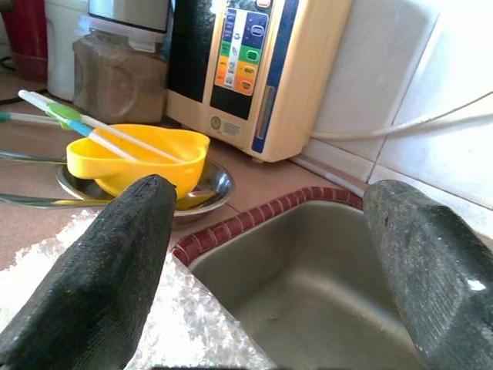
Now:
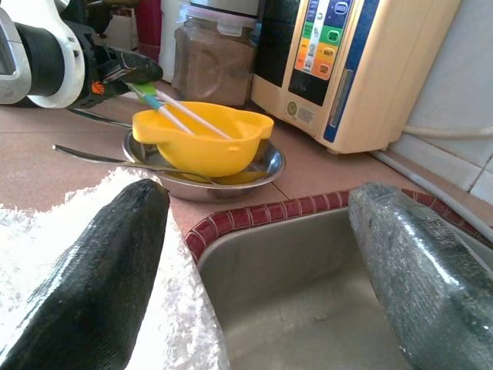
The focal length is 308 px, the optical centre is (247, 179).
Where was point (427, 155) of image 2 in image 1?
[332, 155]
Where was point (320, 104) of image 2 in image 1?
[245, 118]
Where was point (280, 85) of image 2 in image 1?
[200, 101]
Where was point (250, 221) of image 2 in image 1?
[214, 241]
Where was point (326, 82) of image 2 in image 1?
[250, 97]
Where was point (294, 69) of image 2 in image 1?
[215, 85]
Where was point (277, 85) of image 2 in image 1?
[197, 101]
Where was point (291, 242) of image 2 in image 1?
[246, 253]
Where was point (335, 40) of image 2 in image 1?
[255, 59]
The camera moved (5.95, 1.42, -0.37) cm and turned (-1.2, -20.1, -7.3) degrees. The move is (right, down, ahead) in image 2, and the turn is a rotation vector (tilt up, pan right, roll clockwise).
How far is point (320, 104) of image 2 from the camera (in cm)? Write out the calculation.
Match in image 1: (245, 118)
Lens distortion: small
With the camera's turn undone = (245, 118) rotated by (1.2, 20.1, 7.3) degrees = (367, 114)
Disparity in x = 367 − 320 = 47 px
Pixels from centre = 367 − 247 = 120 px
Depth = (focal length × move right − pixels from centre × move ahead) / disparity = (308 × 5.95 − 120 × (-0.37)) / 47 = (1832.6 − (-44.4)) / 47 = 1877 / 47 = 39.9 cm
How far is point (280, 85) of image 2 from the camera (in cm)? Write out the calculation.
Match in image 1: (200, 101)
Lens distortion: small
With the camera's turn undone = (200, 101) rotated by (1.2, 20.1, 7.3) degrees = (320, 94)
Disparity in x = 320 − 280 = 40 px
Pixels from centre = 320 − 247 = 73 px
Depth = (focal length × move right − pixels from centre × move ahead) / disparity = (308 × 5.95 − 73 × (-0.37)) / 40 = (1832.6 − (-27.01)) / 40 = 1859.61 / 40 = 46.5 cm
